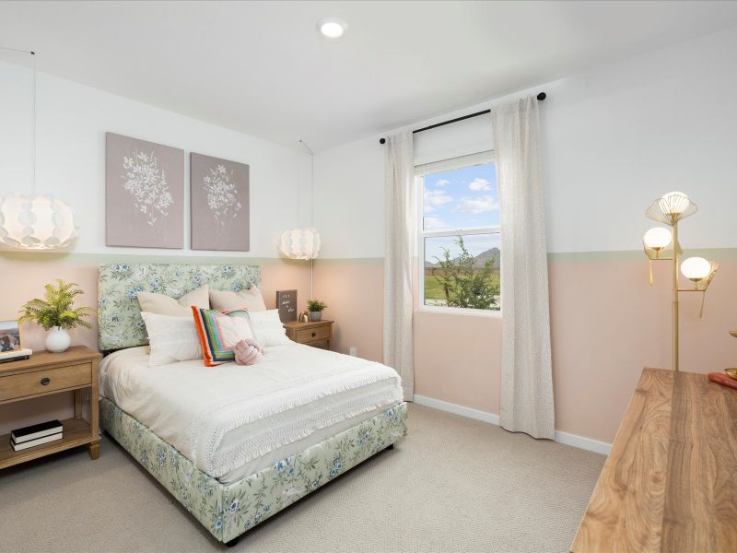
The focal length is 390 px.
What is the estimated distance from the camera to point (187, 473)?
1.90 meters

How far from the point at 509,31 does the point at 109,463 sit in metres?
3.62

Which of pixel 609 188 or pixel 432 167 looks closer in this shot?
pixel 609 188

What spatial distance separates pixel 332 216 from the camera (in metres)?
4.37

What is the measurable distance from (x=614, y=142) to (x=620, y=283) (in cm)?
94

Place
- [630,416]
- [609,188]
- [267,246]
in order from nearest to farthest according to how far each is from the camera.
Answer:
1. [630,416]
2. [609,188]
3. [267,246]

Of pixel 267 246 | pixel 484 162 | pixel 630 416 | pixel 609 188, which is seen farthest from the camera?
pixel 267 246

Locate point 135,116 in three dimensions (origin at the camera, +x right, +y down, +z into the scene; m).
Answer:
(-1.88, -1.29, 3.19)

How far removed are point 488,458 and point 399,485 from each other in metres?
0.70

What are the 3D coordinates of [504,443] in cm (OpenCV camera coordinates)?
(98, 120, 284)

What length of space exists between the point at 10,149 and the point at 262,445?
8.52 feet

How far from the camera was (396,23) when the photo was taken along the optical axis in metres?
2.21

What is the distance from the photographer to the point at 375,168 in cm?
397

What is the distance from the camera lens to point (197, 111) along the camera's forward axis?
11.1 ft

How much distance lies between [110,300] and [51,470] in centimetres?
115

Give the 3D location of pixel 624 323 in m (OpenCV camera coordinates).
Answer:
(1.70, 0.31, 2.62)

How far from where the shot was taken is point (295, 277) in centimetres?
443

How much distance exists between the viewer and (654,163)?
250 cm

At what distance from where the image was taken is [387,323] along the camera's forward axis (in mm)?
3760

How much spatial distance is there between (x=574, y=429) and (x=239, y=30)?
3378 millimetres

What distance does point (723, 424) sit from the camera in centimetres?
129

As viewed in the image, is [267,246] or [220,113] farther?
[267,246]

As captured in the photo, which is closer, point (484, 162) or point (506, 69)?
point (506, 69)
